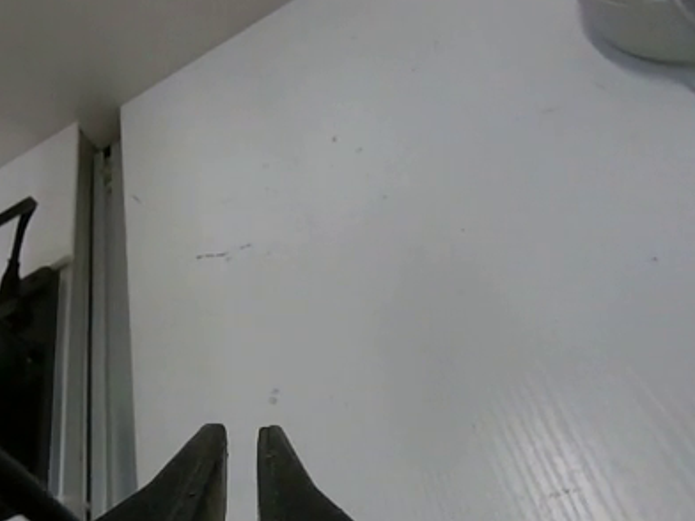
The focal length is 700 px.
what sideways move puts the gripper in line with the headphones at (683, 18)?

Right 19.1 cm

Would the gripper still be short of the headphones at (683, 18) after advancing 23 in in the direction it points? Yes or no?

No

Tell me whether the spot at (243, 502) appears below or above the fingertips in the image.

Below

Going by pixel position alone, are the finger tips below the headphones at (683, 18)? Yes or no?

Yes

